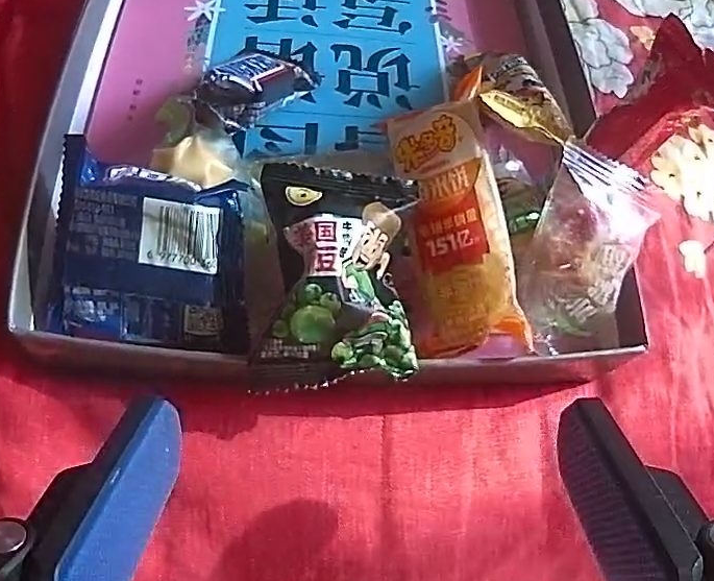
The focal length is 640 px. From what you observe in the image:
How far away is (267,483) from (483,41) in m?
0.239

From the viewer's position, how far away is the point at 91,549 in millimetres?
79

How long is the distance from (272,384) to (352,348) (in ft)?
0.087

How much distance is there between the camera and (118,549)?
88mm

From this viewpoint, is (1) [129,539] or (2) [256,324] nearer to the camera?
(1) [129,539]

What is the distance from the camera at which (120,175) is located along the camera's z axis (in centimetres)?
20.0

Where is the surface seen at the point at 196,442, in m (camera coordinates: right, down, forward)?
(-0.055, 0.053, 0.213)

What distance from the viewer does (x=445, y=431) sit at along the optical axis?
0.229 m

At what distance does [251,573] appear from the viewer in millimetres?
209

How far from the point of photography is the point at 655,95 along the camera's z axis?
0.654ft

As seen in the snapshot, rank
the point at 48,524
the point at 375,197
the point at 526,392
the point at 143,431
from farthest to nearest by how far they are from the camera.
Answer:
the point at 526,392 > the point at 375,197 > the point at 143,431 > the point at 48,524

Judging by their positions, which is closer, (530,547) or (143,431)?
(143,431)

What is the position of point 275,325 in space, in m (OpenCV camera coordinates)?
(-0.024, 0.010, 0.187)

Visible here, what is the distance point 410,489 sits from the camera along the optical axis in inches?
8.65

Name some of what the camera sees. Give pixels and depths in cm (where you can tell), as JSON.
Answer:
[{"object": "orange packet", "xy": [458, 241], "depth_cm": 21.3}, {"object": "grey tray", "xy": [97, 66], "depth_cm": 26.4}, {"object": "blue packet", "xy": [142, 258], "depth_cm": 19.7}, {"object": "red packet", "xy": [675, 91], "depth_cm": 19.5}, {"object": "clear-wrapped sweet", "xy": [585, 252]}, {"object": "green pea packet", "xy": [342, 289], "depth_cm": 18.6}]

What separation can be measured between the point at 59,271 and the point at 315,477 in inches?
4.36

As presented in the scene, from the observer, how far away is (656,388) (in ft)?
0.806

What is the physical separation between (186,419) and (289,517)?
0.049 meters
